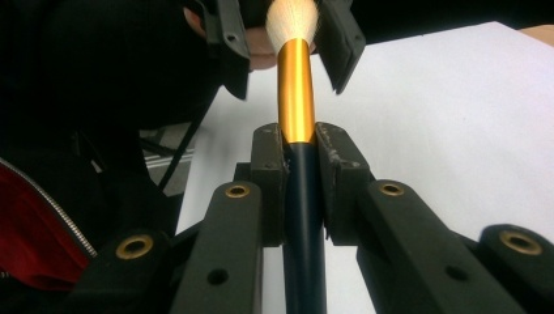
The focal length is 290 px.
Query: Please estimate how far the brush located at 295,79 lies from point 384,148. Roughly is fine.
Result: Approximately 225mm
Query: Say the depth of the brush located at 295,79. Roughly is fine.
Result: Approximately 105mm
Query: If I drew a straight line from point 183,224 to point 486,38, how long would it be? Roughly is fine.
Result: Approximately 504mm
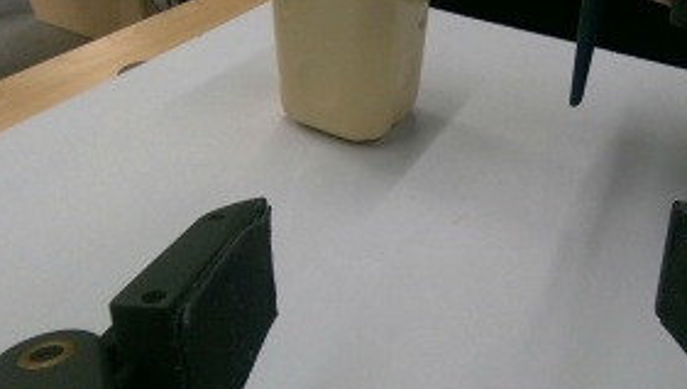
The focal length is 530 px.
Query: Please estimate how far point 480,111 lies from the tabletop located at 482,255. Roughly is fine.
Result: Approximately 159mm
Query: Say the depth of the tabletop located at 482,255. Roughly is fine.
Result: Approximately 292mm
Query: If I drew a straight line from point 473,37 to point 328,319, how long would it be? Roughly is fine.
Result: Approximately 358mm
